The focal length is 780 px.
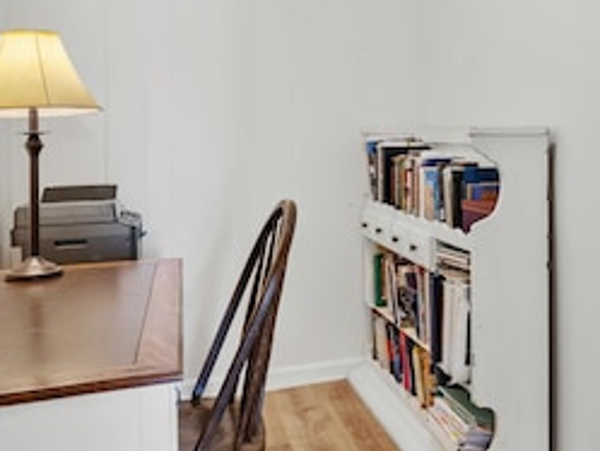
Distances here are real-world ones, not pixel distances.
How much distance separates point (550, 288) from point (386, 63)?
154cm

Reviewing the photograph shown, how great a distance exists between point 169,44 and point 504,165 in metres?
1.69

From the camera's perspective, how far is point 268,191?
134 inches

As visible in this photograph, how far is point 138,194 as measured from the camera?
3.32 m

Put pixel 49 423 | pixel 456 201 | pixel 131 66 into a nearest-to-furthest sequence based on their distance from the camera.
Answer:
pixel 49 423 → pixel 456 201 → pixel 131 66

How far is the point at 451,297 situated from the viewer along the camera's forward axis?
2.36 meters

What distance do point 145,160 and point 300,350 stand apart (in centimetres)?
103

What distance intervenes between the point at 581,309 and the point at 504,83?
2.76ft

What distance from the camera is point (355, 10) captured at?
3406 millimetres

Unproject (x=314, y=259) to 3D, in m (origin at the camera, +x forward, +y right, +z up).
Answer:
(3.48, 0.08, -0.14)

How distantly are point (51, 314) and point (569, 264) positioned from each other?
4.32ft

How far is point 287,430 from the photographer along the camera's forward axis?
3.01 metres

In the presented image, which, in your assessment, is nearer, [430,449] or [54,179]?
[430,449]

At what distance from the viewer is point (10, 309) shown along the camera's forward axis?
1.85 metres

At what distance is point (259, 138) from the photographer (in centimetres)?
338

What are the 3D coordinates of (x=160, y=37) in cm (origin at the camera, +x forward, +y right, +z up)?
(328, -55, 77)

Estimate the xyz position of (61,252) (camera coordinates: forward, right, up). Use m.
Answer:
(2.70, -0.72, -0.07)

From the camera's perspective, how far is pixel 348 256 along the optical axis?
3.52 metres

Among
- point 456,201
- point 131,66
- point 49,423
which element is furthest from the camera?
point 131,66

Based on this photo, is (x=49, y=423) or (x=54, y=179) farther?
(x=54, y=179)

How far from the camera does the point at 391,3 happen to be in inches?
135

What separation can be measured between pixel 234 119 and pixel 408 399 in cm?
134
